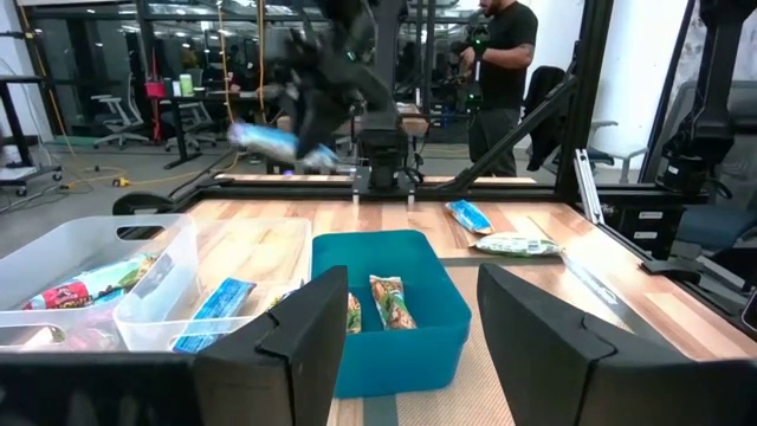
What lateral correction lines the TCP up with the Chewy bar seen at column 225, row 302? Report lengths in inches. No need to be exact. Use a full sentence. In the left-right direction, the Chewy bar seen at column 225, row 302 is displaced from the claw by 7 in left.
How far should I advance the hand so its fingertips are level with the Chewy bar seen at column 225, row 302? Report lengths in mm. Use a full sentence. Measured along the approach axis, the fingertips are short of the Chewy bar seen at column 225, row 302 by 229 mm.
